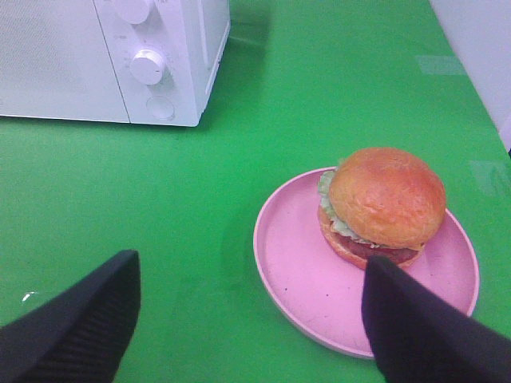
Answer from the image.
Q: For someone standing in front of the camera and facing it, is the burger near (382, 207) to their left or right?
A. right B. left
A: B.
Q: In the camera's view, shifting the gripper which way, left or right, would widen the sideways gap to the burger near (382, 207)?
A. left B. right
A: A.
